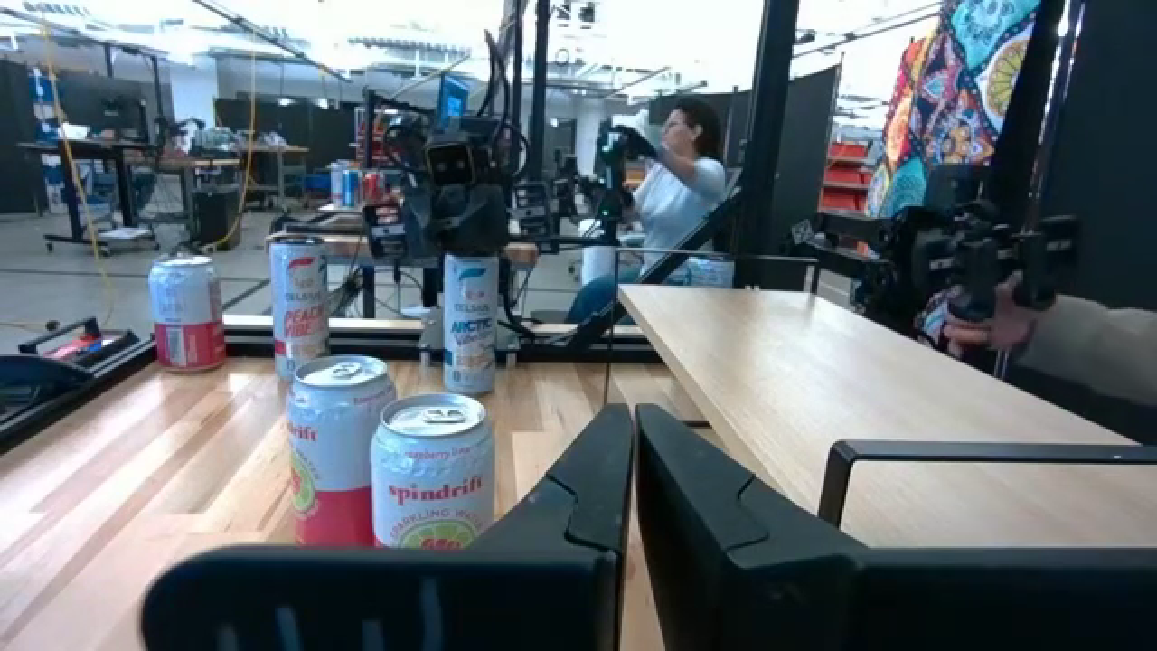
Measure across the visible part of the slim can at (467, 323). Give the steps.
Physical size ~ 5.4 cm
Opposite edges: (443, 323), (494, 324)
Size in the image = sqrt((494 - 443)**2 + (324 - 323)**2) = 51 px
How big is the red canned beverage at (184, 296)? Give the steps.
Physical size ~ 12.8 cm
Opposite edges: (181, 255), (192, 370)
Size in the image = sqrt((192 - 181)**2 + (370 - 255)**2) = 116 px
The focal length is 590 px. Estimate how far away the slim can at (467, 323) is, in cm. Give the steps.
Distance = focal length * physical size / size in the image = 590 * 5.4 / 51 = 62.5 cm
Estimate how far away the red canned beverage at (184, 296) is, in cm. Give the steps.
Distance = focal length * physical size / size in the image = 590 * 12.8 / 116 = 65.1 cm
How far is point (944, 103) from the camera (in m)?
2.309
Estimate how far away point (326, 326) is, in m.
0.662
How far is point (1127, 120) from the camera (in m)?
1.788
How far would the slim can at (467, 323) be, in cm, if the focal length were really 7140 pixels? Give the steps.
Distance = focal length * physical size / size in the image = 7140 * 5.4 / 51 = 756.0 cm
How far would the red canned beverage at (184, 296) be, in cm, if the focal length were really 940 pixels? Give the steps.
Distance = focal length * physical size / size in the image = 940 * 12.8 / 116 = 103.7 cm
